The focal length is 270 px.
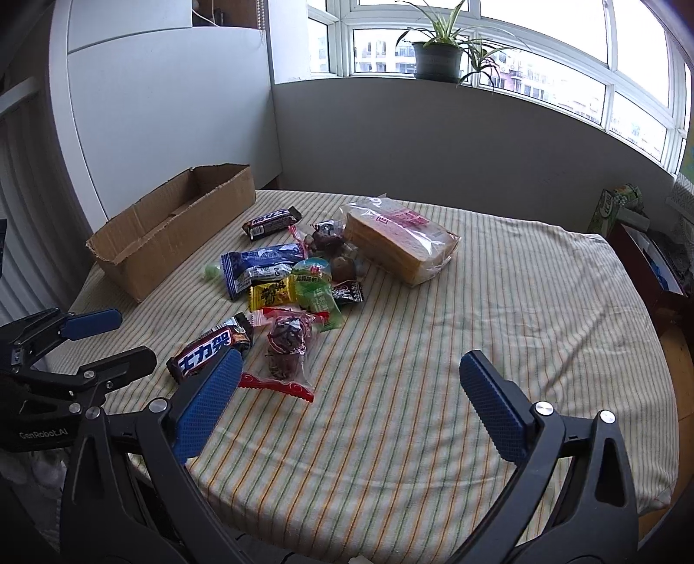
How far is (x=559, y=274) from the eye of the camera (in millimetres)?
251

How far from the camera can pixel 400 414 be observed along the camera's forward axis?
0.527 feet

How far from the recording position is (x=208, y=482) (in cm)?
11.8

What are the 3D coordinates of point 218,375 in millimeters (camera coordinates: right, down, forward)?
(-47, 37, 85)

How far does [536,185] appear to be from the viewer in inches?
24.78

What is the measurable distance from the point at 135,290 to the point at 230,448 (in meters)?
0.210

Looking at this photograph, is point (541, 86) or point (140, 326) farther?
point (541, 86)

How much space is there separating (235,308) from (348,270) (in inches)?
4.53

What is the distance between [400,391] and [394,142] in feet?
2.325

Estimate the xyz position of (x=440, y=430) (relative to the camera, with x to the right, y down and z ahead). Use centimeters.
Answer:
(6.2, 10.4, 14.8)

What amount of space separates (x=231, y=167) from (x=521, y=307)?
1.476ft

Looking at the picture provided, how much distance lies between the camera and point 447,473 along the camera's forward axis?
4.90 inches

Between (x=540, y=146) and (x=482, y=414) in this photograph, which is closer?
(x=482, y=414)

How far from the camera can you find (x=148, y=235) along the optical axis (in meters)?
0.352

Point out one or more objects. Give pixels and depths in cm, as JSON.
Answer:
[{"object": "striped cloth", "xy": [477, 303], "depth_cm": 23.2}]

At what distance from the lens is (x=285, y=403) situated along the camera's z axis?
17.0 centimetres

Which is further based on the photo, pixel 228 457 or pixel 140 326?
pixel 140 326

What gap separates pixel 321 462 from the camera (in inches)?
5.42
